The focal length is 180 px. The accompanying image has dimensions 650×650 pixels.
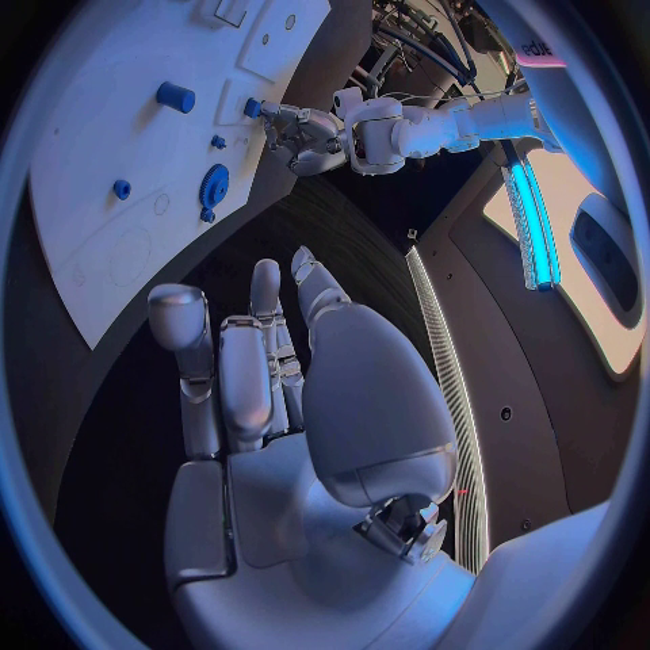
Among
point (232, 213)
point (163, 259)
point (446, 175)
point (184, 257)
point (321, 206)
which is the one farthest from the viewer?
point (446, 175)

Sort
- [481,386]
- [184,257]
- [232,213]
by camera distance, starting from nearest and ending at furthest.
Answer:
[184,257]
[232,213]
[481,386]

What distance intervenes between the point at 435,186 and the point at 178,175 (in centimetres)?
345.5

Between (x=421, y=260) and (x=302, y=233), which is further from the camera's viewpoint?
(x=421, y=260)

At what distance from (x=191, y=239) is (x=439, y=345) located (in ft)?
6.967

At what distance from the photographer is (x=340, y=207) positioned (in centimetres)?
198.3

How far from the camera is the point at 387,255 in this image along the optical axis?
2244 millimetres

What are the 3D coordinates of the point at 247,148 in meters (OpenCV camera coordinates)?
(-0.135, -0.260, 0.258)

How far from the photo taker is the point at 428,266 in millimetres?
2306

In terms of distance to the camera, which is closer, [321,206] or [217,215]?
[217,215]

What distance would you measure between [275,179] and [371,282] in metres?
1.283

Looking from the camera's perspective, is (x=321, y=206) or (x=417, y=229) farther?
(x=417, y=229)

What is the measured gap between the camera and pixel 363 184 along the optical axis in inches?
91.77

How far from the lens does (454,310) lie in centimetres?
169.1

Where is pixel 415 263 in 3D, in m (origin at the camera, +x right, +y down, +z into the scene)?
(1.491, -0.774, 2.585)

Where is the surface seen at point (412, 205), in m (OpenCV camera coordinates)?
(1.479, -1.544, 2.475)

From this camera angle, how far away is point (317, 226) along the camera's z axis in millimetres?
1453

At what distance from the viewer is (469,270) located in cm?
167.5

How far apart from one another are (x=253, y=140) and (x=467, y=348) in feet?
6.464

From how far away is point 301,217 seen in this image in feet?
4.487

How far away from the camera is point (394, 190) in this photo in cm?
237.7

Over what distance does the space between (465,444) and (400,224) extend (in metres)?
2.592

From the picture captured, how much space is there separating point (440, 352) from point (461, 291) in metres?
0.629
